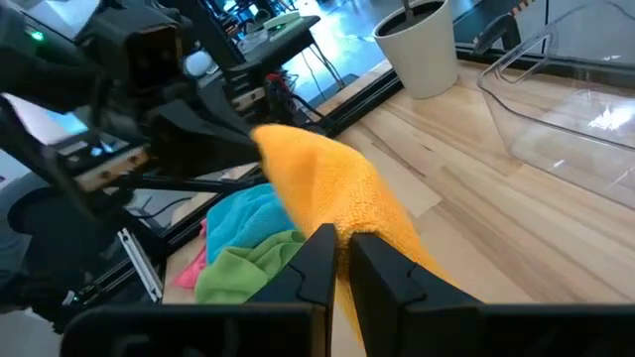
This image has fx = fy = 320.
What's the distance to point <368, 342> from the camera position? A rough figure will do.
9cm
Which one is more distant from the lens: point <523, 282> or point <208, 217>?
point <208, 217>
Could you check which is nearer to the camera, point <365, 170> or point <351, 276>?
point <351, 276>
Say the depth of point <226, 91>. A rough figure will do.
28cm
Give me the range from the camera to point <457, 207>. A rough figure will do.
39cm
